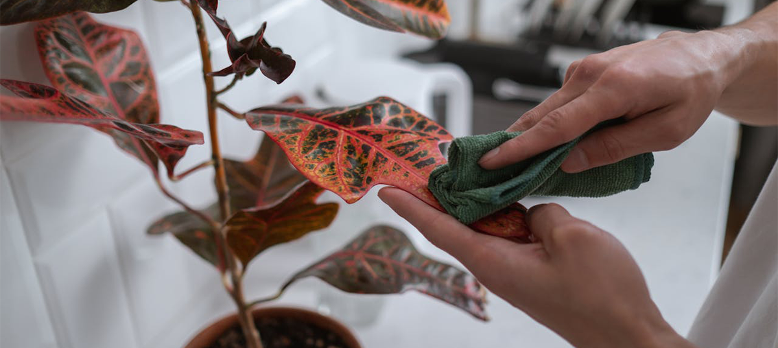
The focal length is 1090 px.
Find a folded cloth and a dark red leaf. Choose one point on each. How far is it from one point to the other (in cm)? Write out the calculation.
Folded cloth: pixel (524, 178), depth: about 69.1 cm
Dark red leaf: pixel (369, 151), depth: about 74.9 cm
Gap in the image plane: about 10.0 cm
Depth gap = 74.9 - 69.1 = 5.8 cm
Straight-line distance = sqrt(gap in the image plane^2 + depth gap^2) = sqrt(10.0^2 + 5.8^2) = 11.6 cm
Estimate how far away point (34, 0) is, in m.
0.725
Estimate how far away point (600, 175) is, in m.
0.738
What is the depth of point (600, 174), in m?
0.738
